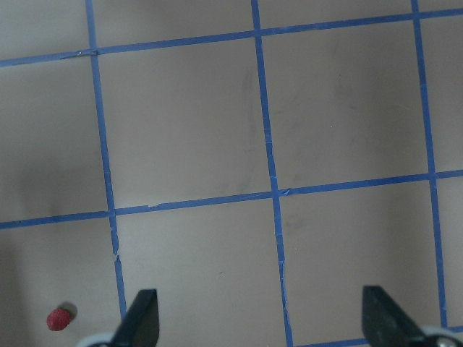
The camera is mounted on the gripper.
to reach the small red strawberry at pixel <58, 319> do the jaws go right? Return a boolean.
false
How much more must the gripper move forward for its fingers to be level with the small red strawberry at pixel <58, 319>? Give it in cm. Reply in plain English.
The forward distance from the fingertips along the tool axis to the small red strawberry at pixel <58, 319> is 29.5cm.
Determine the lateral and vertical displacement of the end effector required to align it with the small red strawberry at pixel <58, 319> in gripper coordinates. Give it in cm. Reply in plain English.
To line the gripper up with the small red strawberry at pixel <58, 319> in its own frame, it should move 26.2cm left and 18.1cm down.
